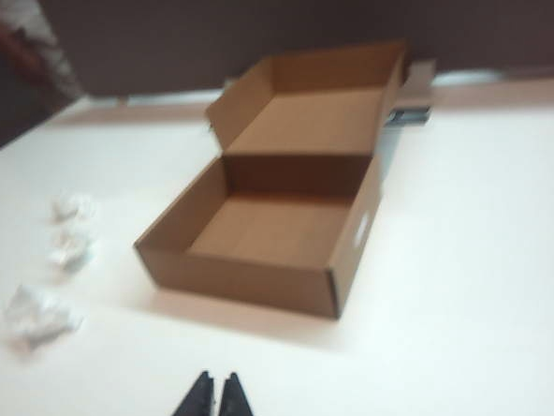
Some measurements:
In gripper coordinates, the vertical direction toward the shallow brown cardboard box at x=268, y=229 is down.
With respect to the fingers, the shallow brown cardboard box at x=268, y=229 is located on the right.
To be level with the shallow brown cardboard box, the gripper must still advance 35.2cm.
